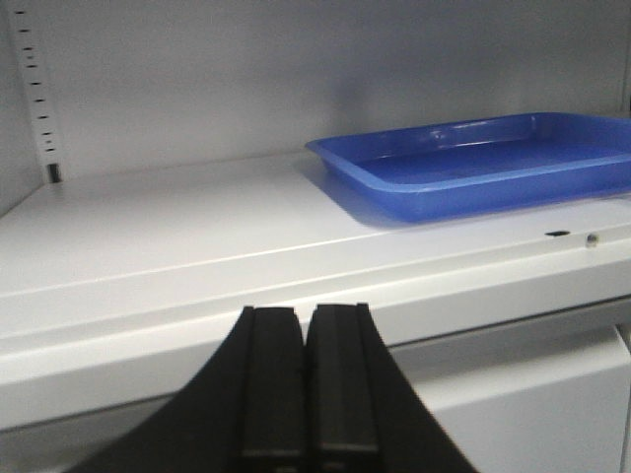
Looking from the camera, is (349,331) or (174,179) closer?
(349,331)

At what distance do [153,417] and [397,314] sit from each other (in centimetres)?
20.3

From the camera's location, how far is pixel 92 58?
59.7 centimetres

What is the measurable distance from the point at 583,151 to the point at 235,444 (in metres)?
0.556

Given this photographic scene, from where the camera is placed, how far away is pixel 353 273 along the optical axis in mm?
289

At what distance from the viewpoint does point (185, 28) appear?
2.012 feet

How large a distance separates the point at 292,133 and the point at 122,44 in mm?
240

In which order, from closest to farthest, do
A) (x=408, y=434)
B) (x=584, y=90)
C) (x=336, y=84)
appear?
(x=408, y=434), (x=336, y=84), (x=584, y=90)

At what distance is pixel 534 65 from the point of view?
29.03 inches

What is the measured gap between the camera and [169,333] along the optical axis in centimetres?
25.3

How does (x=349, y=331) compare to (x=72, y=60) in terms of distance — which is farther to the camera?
(x=72, y=60)

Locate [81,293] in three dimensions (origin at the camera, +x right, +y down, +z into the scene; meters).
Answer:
(-0.134, 0.047, 0.294)

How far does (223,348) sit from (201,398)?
0.016 m

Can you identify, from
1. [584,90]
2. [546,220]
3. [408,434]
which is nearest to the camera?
[408,434]

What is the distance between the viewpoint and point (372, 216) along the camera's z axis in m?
0.378

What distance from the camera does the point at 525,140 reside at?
1.995ft

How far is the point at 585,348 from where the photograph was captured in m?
0.298

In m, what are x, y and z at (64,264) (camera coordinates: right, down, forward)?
(-0.167, 0.035, 0.341)

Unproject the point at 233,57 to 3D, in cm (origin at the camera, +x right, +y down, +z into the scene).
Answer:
(-9.2, -20.5, 63.6)

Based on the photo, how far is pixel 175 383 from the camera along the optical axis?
0.793 feet

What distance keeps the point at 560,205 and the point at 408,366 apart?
0.618 ft

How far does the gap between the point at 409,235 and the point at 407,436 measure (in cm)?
27.0

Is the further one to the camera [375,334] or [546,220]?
[546,220]
